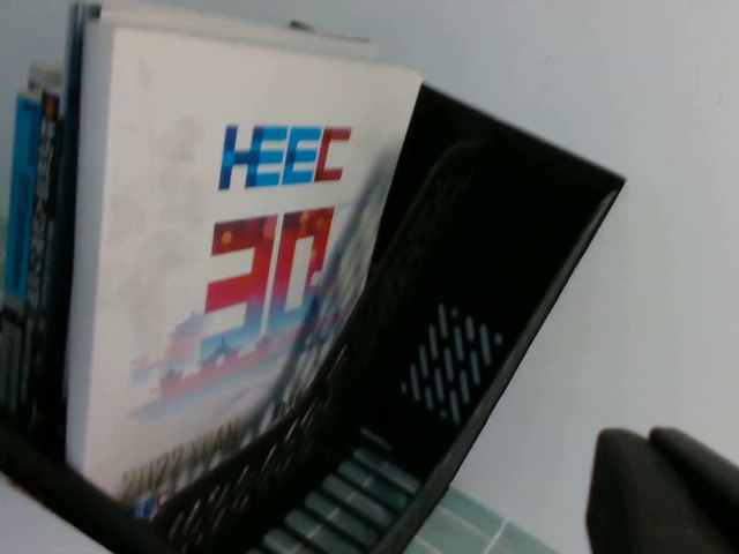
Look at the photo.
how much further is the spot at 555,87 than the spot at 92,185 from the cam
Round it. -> 7 inches
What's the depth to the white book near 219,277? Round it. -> 15 inches
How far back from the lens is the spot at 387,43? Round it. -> 20 inches
